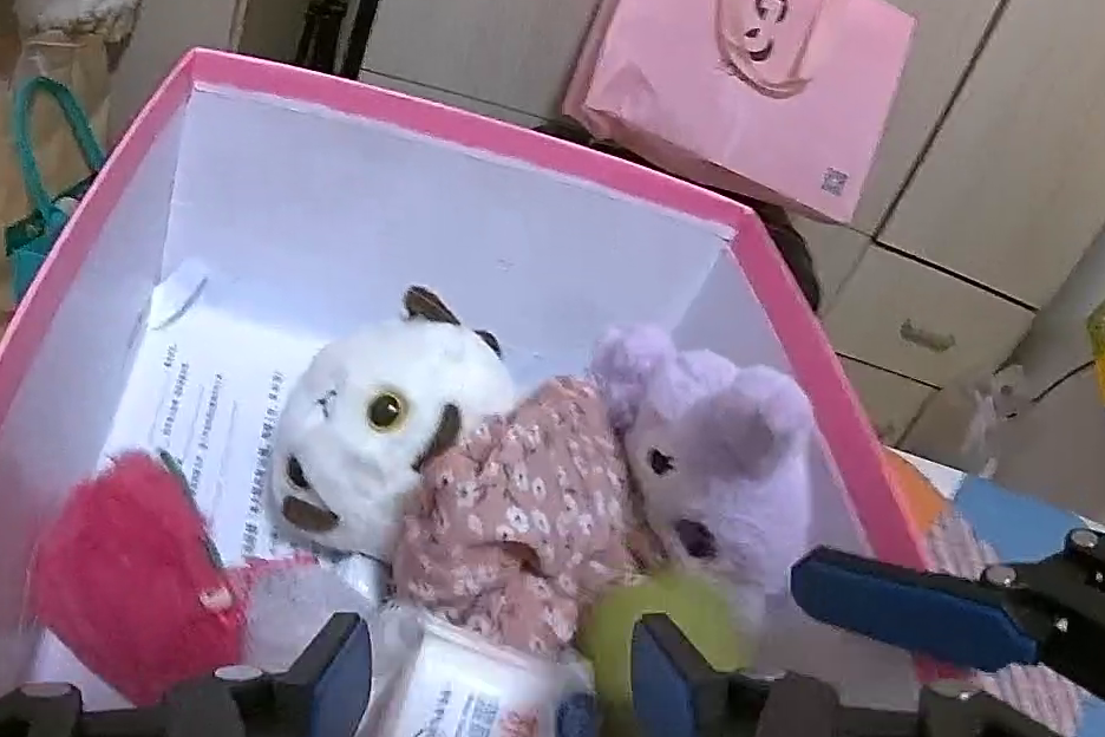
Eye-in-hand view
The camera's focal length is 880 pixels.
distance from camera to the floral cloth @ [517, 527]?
Maybe 20.3 centimeters.
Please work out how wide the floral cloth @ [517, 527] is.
My estimate is 6.1 centimeters.
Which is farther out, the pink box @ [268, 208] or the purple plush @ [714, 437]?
The pink box.
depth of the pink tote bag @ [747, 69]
About 81.9 centimeters.
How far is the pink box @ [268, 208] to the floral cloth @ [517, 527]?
Somewhere around 15.9 centimeters.
